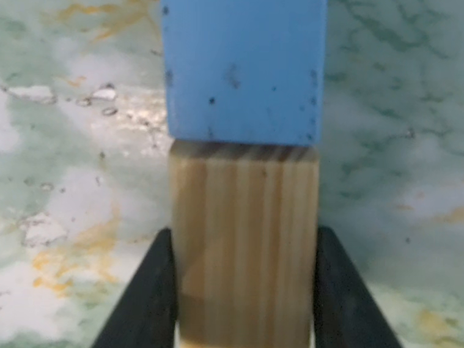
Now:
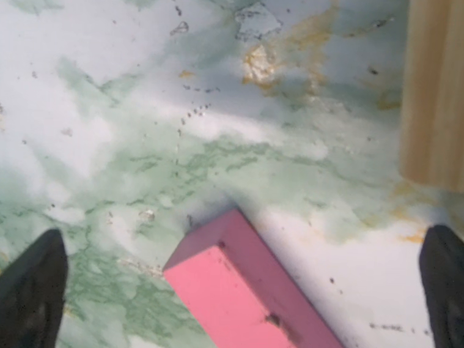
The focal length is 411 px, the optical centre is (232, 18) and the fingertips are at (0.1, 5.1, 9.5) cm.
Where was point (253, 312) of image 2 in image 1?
out of view
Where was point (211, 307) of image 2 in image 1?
out of view
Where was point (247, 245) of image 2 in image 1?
out of view
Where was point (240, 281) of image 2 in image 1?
out of view
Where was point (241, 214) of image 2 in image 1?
out of view
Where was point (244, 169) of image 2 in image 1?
out of view
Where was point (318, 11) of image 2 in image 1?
[102, 221]
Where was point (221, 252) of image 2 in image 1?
out of view
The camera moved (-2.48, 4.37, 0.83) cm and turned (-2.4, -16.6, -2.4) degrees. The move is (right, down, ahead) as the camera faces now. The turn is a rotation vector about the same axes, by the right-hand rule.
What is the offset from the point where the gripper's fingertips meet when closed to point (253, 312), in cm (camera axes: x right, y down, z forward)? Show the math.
In image 1: out of view, so can't triangulate
Depth ≈ 11.8 cm
Right of the camera ≈ 0.6 cm
Down from the camera ≈ 7.9 cm
Offset = (right, down, depth) - fingertips = (0.6, 7.9, 11.8) - (0.1, 5.1, 9.5) = (0.5, 2.8, 2.3) cm
Between the fingers? no
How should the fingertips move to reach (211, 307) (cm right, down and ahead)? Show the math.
In image 1: out of view, so can't triangulate
Depth ≈ 12.5 cm
Right of the camera ≈ -0.7 cm
Down from the camera ≈ 8.2 cm
Offset = (right, down, depth) - fingertips = (-0.7, 8.2, 12.5) - (0.1, 5.1, 9.5) = (-0.8, 3.1, 3.0) cm
Between the fingers? no
